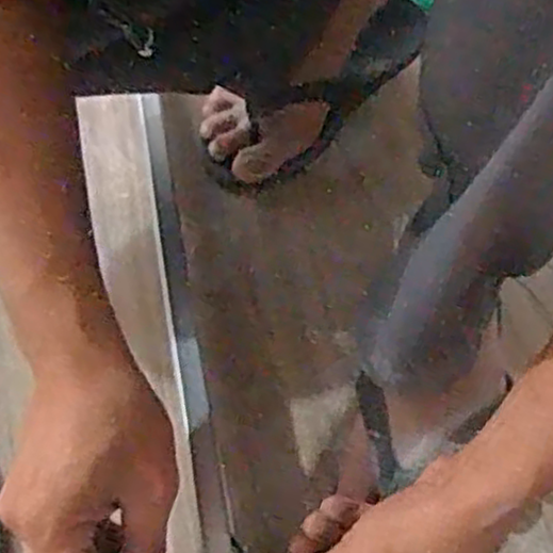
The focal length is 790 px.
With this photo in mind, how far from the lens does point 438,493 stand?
382 mm

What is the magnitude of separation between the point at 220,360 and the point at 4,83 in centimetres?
27.6

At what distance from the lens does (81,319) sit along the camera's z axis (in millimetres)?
400

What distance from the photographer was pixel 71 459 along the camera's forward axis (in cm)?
37.7

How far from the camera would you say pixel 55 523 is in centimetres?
36.3

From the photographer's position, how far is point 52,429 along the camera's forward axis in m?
0.39

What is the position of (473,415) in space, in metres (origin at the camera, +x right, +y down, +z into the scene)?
(0.129, 0.091, 0.500)

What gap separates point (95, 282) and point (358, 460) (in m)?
0.20

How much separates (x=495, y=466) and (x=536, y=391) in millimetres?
42

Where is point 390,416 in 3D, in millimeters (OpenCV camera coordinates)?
(72, 89, 487)

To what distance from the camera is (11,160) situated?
0.39 meters

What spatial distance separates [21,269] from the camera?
39.1cm

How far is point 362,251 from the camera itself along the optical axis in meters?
0.66

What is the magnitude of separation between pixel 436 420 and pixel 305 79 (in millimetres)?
323

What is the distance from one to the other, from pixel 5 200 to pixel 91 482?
0.14 meters

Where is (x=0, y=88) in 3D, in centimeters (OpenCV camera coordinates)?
(-12.4, -8.3, 38.3)

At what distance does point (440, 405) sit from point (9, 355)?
0.32 metres

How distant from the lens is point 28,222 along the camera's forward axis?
39.1 cm
